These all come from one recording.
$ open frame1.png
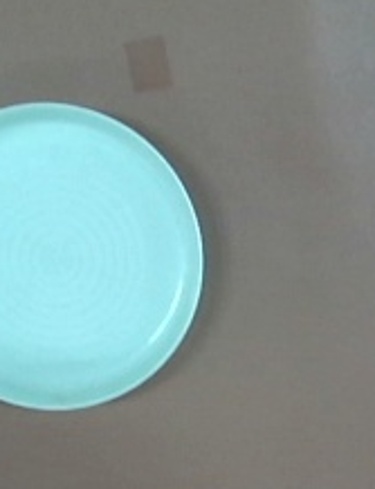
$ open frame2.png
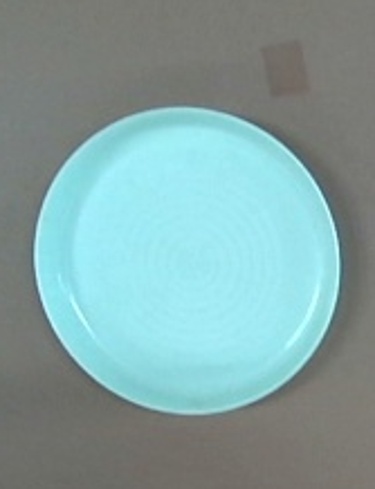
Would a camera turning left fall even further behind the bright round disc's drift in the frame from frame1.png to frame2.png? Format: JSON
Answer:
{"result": "yes"}
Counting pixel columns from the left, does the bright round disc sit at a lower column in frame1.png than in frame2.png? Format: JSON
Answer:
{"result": "yes"}
